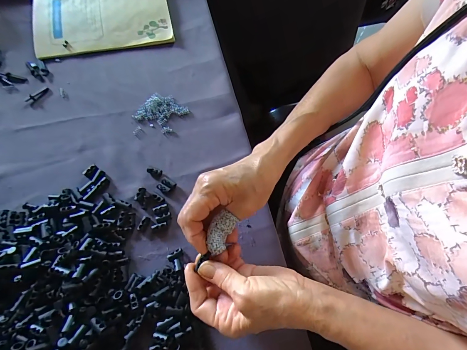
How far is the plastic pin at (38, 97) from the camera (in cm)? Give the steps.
Edge pixels: (27, 103), (47, 87)
Actual size ≈ 3.8 cm
Apparent size = sqrt((47 - 27)^2 + (103 - 87)^2) = 26 px
Focal length ≈ 260 px
Distance = focal length * actual size / apparent size = 260 * 3.8 / 26 = 38.0 cm
